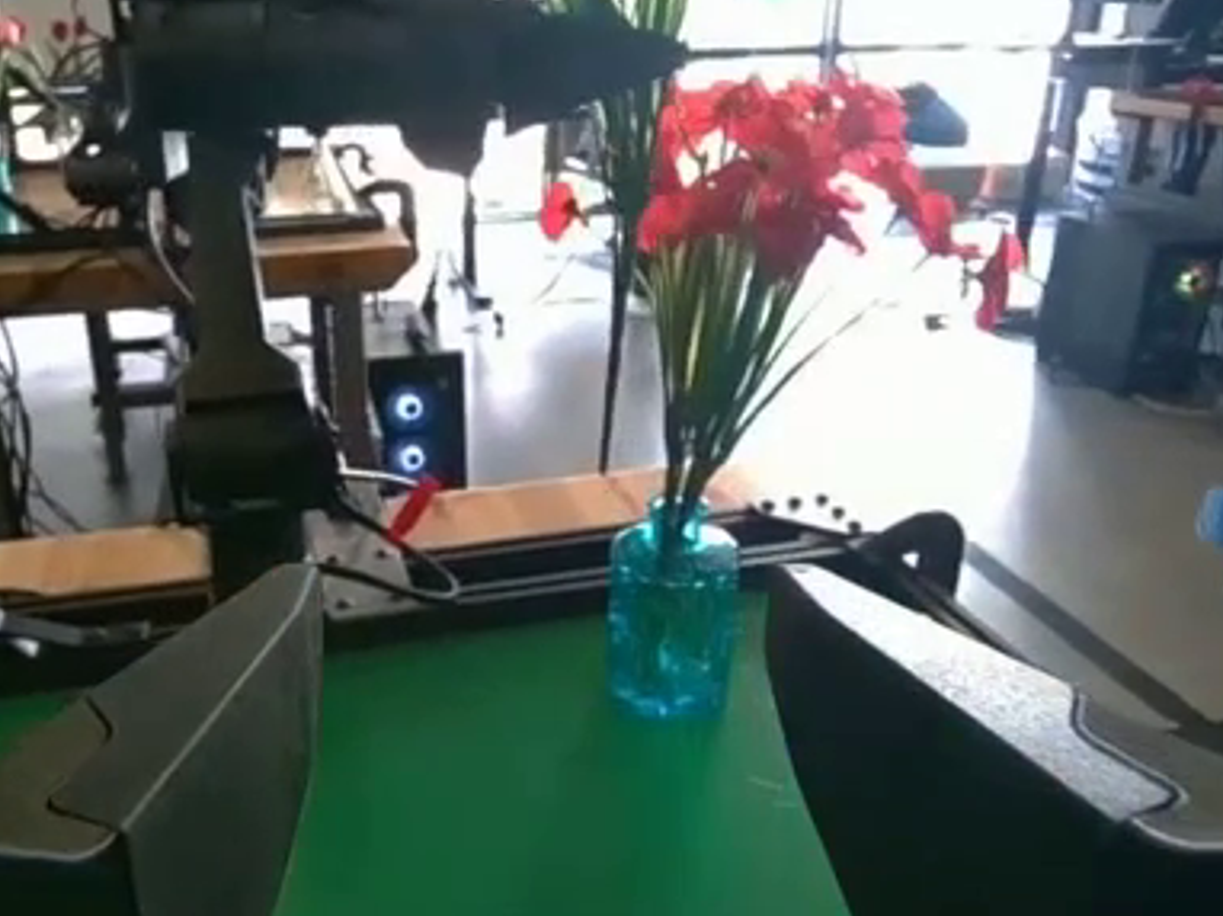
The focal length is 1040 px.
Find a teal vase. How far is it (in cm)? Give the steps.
Position in the image: (673, 613)
Edges: (673, 523), (673, 715)
Size in pixels = 715 − 523 = 192 px
True size ≈ 9.9 cm
Depth = focal length × true size ÷ size in pixels = 1040 × 9.9 ÷ 192 = 53.6 cm
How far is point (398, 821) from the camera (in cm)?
46.8
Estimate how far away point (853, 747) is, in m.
0.087
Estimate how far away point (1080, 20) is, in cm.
362.4
